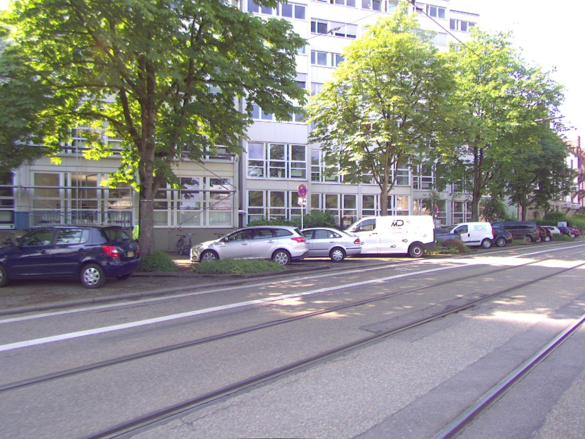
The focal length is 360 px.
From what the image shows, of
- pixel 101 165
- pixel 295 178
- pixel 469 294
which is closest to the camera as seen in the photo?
pixel 469 294

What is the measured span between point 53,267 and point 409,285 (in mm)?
8773

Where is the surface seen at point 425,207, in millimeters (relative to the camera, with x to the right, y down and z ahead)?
(14663, -1272, 40427)

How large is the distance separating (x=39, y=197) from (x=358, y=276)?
17.4 metres

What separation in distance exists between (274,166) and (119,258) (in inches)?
851

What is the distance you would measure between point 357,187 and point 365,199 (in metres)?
5.60

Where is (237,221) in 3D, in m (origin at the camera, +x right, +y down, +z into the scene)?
(-3.33, 0.12, 21.65)

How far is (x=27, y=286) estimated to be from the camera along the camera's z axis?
776cm

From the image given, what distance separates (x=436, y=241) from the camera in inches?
684

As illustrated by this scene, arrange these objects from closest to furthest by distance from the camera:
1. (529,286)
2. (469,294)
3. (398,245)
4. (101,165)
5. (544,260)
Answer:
(469,294) → (529,286) → (544,260) → (398,245) → (101,165)

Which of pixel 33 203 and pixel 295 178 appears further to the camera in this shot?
pixel 295 178

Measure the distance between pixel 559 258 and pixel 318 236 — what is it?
985 cm

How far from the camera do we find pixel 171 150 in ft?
35.8

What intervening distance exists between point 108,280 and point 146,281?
2.96ft

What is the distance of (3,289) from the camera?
24.5 ft

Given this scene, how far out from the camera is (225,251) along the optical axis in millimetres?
13320

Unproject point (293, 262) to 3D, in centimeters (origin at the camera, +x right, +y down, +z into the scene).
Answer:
(3, 135, 1187)

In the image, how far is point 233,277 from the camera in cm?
961

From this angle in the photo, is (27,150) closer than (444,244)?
Yes

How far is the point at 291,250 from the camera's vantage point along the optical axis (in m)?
13.2

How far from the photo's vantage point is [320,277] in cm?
989

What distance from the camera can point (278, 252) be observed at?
13329 millimetres

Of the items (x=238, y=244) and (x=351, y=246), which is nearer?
(x=238, y=244)
